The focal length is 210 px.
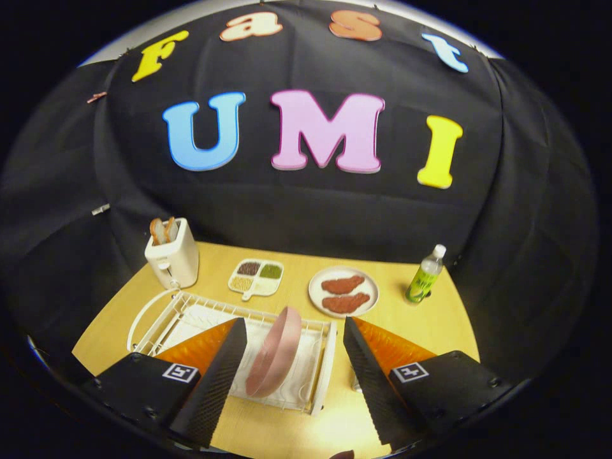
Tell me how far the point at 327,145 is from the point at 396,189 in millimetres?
279

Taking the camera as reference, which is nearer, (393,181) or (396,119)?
(396,119)

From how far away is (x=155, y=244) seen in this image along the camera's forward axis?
491 mm

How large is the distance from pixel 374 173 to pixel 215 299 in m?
0.653

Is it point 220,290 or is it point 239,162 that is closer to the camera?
point 220,290

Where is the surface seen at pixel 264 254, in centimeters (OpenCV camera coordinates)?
(-14.6, 10.2, 72.6)

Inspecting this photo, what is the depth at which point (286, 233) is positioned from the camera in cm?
77.4

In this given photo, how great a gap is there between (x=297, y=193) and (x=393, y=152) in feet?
1.170

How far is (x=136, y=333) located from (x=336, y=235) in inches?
29.49

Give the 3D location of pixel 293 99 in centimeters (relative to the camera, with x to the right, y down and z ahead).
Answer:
(-3.3, -45.7, 51.9)

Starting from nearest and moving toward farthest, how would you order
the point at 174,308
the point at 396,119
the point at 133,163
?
the point at 174,308
the point at 396,119
the point at 133,163

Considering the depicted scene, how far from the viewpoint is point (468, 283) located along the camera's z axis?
73.4cm

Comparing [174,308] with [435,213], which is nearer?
[174,308]

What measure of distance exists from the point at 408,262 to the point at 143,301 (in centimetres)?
99.5

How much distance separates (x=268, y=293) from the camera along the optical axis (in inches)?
21.35

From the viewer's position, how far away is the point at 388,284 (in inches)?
23.26

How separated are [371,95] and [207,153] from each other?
584 mm

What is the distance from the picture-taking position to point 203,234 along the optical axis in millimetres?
806

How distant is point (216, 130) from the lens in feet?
1.898

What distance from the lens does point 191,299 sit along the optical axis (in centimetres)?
48.3

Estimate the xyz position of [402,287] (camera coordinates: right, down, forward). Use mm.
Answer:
(301, 201, 576)

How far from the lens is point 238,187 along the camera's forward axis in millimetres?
689

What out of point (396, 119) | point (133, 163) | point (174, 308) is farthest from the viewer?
point (133, 163)
